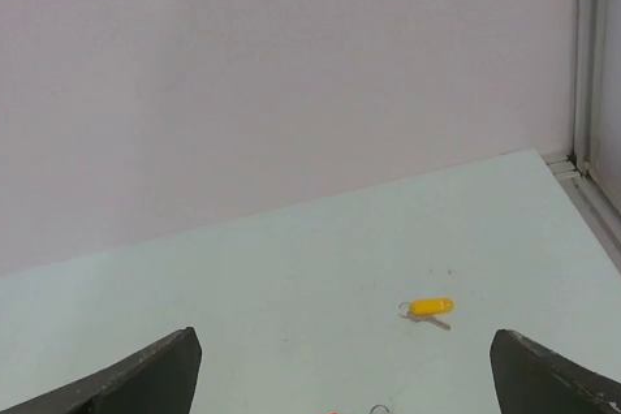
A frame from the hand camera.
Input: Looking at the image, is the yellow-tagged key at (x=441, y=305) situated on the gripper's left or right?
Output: Right
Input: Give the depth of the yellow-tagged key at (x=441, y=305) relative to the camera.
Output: 55 centimeters
